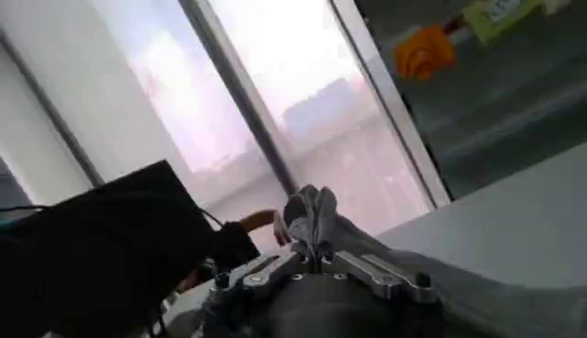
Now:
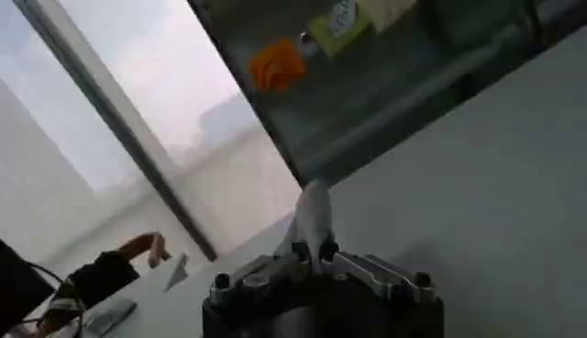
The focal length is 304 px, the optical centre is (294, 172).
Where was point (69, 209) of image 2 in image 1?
[201, 182]
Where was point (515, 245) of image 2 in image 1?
out of view
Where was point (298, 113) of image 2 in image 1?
[426, 104]
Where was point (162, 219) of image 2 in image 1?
[276, 199]
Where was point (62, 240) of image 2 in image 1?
hidden
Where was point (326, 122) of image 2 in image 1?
[456, 115]
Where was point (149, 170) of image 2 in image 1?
[269, 152]
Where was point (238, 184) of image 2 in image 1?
[350, 172]
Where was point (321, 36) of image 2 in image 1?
[475, 21]
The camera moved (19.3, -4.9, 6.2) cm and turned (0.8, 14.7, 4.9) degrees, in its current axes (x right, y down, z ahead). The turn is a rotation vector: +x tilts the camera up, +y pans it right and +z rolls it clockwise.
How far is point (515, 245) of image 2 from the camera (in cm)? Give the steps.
Match in image 1: out of view, so can't triangulate
Depth by eye ~ 26.2 cm
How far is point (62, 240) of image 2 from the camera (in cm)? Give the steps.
Match in image 1: hidden, so can't triangulate
Depth by eye ~ 174.6 cm
